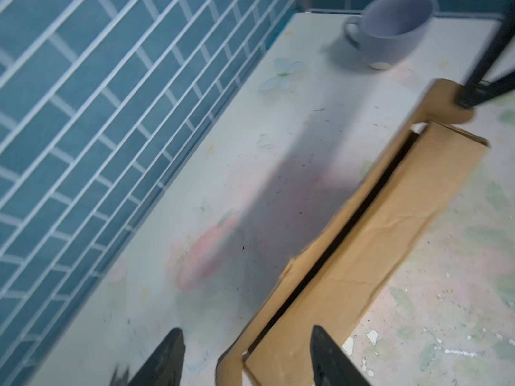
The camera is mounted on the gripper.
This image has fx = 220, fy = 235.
<question>Along the tool's pointing axis, how far past the tip is the box at (333, 279)?</question>
<answer>3.2 inches.</answer>
